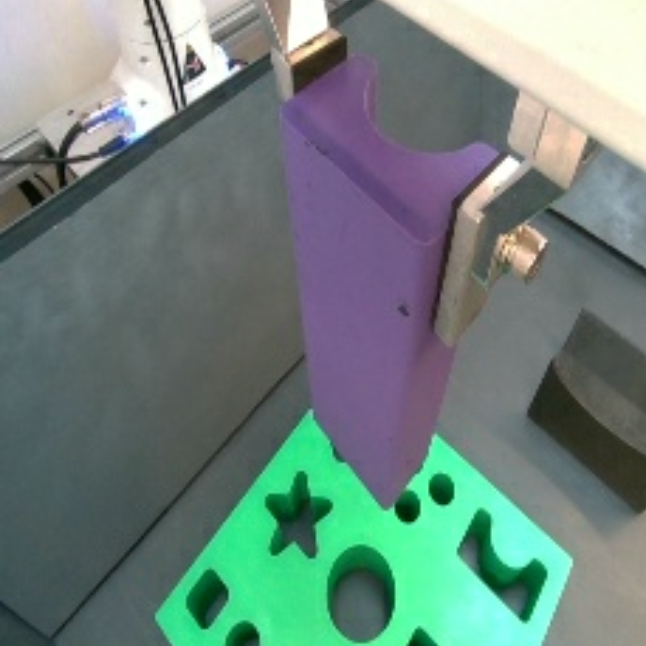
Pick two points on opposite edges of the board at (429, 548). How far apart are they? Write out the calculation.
Actual size ~ 28.2 cm
Endpoints: (204, 548), (559, 548)
Apparent size = 559 - 204 = 355 px
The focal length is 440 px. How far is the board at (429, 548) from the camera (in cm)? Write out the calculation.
Depth = focal length * actual size / apparent size = 440 * 28.2 / 355 = 35.0 cm
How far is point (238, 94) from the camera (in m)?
0.443
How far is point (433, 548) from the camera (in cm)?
34.8
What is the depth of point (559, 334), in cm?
50.3
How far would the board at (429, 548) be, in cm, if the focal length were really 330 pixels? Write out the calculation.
Depth = focal length * actual size / apparent size = 330 * 28.2 / 355 = 26.2 cm
